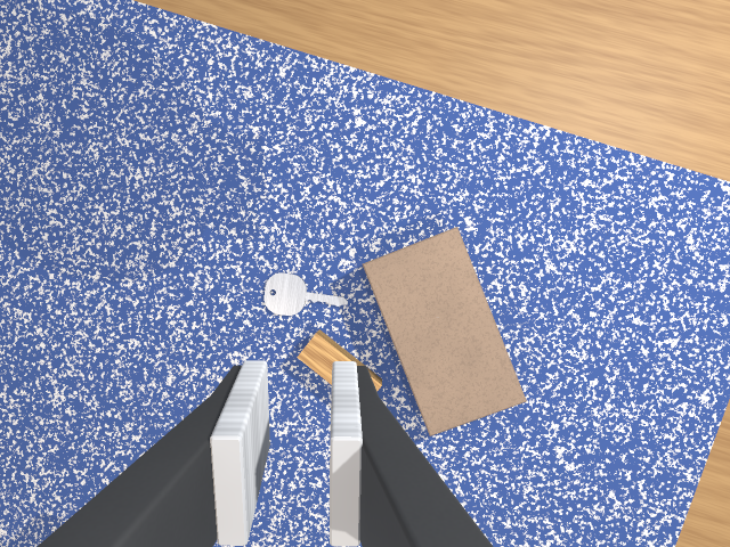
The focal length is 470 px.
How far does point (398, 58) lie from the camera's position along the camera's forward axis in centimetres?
30.5

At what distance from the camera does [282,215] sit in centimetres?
30.6

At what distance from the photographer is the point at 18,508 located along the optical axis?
1.023 ft

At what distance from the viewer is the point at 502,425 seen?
0.999 feet

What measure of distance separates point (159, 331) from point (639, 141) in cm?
32.9

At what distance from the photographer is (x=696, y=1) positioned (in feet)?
0.99

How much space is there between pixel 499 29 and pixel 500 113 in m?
0.05

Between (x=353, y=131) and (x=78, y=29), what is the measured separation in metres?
0.20

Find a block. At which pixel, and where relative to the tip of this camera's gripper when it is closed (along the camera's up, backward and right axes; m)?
[326,354], offset (-0.014, -0.161, -0.006)

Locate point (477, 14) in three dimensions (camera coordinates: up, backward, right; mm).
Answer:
(164, -303, 70)

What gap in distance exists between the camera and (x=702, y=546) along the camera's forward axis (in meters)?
0.30

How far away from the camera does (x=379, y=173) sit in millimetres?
304

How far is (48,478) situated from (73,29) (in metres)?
0.30

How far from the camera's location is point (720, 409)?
30.2 cm

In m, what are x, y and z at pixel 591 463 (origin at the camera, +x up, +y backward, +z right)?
(-0.118, -0.304, 0.141)

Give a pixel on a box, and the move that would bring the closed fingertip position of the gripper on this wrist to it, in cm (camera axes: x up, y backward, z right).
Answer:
[444,332], offset (0.2, -14.7, 6.3)

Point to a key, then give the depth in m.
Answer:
(293, 294), 0.303 m
